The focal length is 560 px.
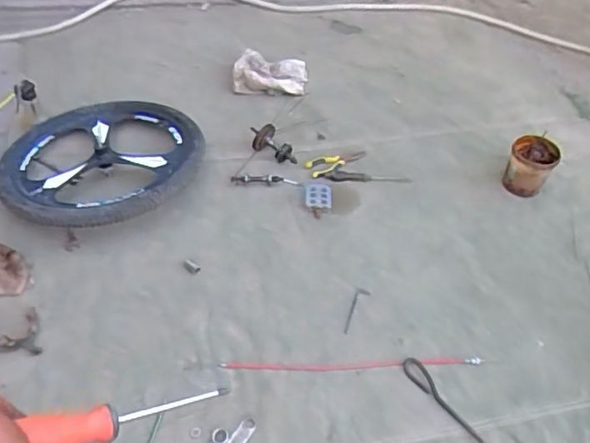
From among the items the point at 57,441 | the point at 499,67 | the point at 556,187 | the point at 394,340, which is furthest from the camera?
the point at 499,67

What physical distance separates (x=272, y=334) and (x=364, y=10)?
1223 mm

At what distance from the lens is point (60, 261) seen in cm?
133.5

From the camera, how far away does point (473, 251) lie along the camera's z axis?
1.338 meters

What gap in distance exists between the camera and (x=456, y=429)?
1098 millimetres

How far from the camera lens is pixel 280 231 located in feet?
4.625

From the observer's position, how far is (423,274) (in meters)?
1.299

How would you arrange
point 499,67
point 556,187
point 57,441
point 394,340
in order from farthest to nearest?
point 499,67, point 556,187, point 394,340, point 57,441

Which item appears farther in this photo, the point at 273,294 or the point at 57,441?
the point at 273,294

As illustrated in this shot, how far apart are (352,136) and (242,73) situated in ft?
1.258

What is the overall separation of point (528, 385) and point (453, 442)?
0.674 feet

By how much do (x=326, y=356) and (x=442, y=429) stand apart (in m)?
0.271

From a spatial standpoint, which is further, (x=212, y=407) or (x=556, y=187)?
(x=556, y=187)

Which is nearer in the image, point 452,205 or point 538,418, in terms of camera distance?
point 538,418

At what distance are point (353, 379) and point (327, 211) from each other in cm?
45.4

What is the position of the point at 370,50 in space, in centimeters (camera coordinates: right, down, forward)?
(24.0, -54.5, 177.6)

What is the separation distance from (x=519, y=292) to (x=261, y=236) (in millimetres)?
630

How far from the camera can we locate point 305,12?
1.989 m

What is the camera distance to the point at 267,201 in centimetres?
147.7

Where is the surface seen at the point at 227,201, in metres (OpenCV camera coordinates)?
(-0.180, -0.055, 1.492)

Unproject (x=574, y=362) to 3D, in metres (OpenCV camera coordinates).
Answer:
(0.596, 0.301, 1.189)

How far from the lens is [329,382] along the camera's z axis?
1150 mm

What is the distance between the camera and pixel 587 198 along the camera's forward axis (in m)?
1.433
